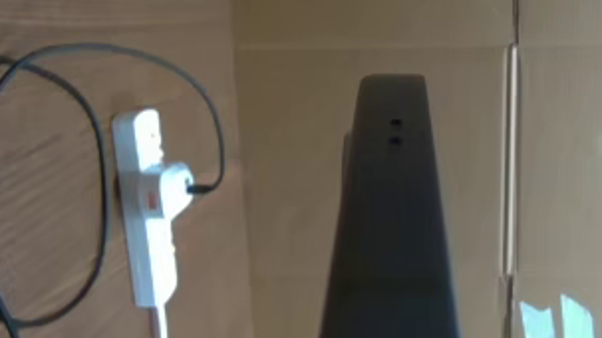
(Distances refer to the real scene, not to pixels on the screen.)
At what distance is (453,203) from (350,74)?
0.267 metres

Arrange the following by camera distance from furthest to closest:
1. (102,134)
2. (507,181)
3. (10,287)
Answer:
(507,181) > (102,134) > (10,287)

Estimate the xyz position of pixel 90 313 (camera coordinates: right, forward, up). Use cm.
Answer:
(-18.8, 63.1, -13.0)

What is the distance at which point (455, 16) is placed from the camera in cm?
95.5

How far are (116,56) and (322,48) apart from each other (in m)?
0.411

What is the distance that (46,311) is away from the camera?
1.859 feet

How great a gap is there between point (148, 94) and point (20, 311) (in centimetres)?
28.5

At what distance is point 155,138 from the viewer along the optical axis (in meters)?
0.702

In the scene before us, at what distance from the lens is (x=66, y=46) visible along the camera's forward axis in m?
0.588

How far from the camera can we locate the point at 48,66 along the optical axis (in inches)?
22.19

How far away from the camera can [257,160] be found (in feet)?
3.544

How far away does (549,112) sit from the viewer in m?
0.960

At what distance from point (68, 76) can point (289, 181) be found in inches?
20.94

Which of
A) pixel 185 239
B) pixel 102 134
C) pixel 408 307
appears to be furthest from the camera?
pixel 185 239

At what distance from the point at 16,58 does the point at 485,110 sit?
2.228ft

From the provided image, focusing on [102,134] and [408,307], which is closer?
[408,307]

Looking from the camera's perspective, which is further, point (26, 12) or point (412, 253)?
point (26, 12)

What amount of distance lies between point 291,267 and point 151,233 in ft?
1.484

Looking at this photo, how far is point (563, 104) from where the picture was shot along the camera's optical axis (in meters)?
0.952

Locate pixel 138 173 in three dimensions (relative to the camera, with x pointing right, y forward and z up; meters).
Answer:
(-0.157, 0.669, -0.004)

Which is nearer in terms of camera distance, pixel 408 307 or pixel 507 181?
pixel 408 307

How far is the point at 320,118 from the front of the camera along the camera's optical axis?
1040 mm

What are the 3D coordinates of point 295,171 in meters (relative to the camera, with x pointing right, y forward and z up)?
(-0.006, 1.072, -0.004)
